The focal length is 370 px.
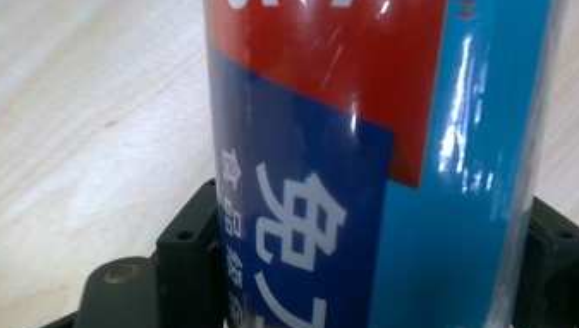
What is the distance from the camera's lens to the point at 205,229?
0.248ft

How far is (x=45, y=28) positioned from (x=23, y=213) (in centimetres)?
6.2

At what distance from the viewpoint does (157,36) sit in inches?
5.13

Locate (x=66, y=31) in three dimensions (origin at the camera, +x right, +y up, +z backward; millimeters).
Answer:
(-72, 43, -128)

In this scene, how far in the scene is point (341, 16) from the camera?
4.6 cm

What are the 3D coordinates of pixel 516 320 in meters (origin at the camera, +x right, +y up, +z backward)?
(0.047, -0.032, -0.073)

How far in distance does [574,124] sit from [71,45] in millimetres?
196

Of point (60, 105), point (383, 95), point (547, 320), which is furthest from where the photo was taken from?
point (60, 105)

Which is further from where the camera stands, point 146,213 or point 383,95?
point 146,213

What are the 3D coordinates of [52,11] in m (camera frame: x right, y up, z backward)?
(-0.076, 0.049, -0.126)

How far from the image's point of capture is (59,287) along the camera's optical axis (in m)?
0.137

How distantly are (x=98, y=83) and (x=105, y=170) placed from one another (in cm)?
3.0

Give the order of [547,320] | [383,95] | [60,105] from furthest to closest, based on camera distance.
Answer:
[60,105] > [547,320] > [383,95]

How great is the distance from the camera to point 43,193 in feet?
0.436

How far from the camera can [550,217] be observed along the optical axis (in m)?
0.071

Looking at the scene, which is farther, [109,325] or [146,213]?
[146,213]

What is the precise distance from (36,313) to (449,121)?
0.154m

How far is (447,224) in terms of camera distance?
0.050 meters

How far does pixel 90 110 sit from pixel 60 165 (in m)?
0.021

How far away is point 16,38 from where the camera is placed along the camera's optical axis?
126 millimetres

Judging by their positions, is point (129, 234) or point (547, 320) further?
point (129, 234)

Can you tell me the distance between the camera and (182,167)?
137 mm

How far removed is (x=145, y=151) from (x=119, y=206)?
22mm
